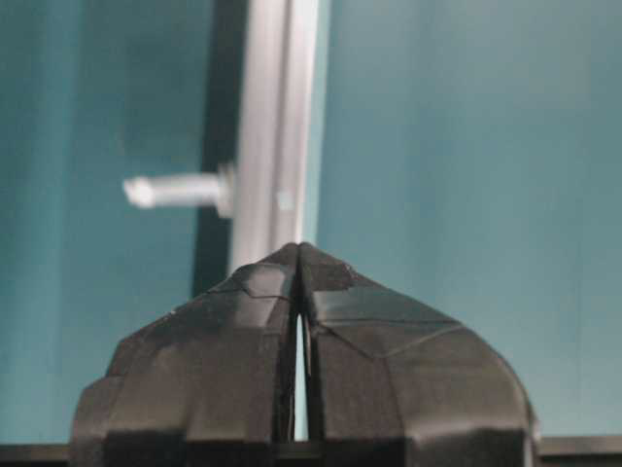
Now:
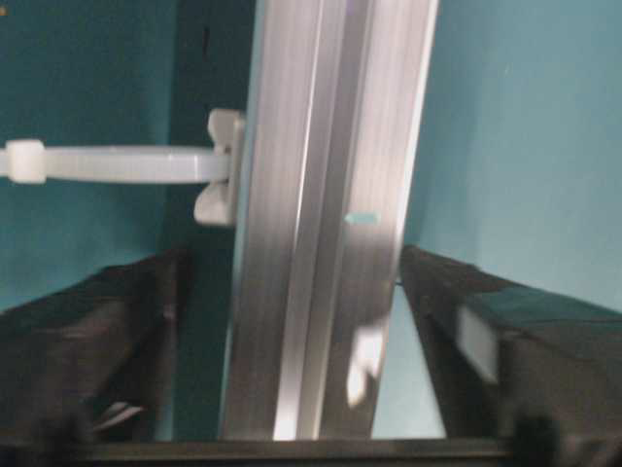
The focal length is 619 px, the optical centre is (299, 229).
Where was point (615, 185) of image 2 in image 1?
[420, 198]
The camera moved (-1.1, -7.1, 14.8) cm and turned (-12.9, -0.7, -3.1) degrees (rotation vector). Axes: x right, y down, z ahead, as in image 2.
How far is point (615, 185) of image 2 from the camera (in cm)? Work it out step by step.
Match in image 1: (420, 198)
Lens distortion: small
Corrected for the turn = (420, 198) rotated by (12.9, 0.7, 3.1) degrees = (438, 61)
Parallax in x = 438 − 615 = -177 px
Pixels from centre = 438 − 299 = 139 px
Depth = (focal length × move right − pixels from centre × move ahead) ÷ parallax = (619 × (-1.1) − 139 × 14.8) ÷ (-177) = (-680.9 − 2057.2) ÷ (-177) = -2738.1 ÷ (-177) = 15.5 cm
